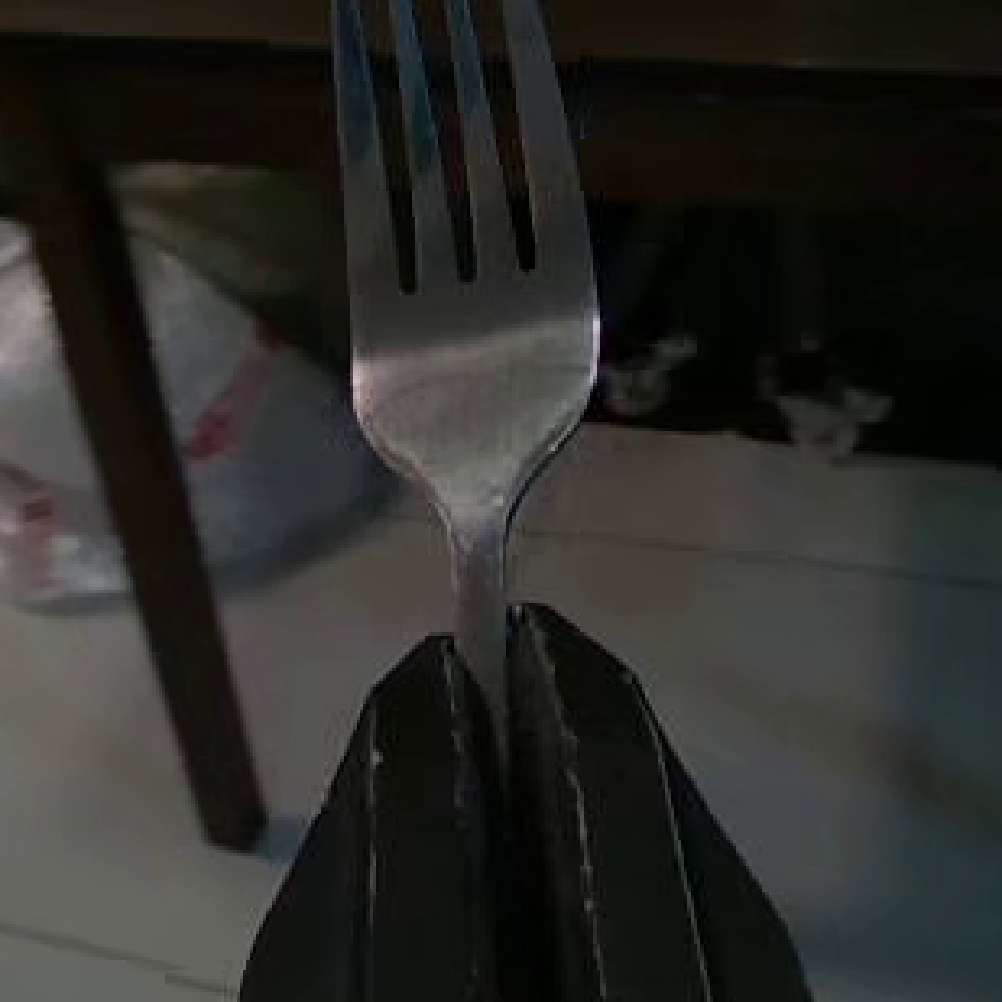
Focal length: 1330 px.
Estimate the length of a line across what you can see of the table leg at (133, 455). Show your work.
Physical size: about 4.6 cm
Opposite edges: (99, 466), (173, 444)
Size in pixels = sqrt((173 - 99)^2 + (466 - 444)^2) = 77 px
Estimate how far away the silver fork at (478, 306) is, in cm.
12.5
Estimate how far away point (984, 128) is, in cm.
47.2
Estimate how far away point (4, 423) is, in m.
1.21
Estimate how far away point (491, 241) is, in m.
0.13
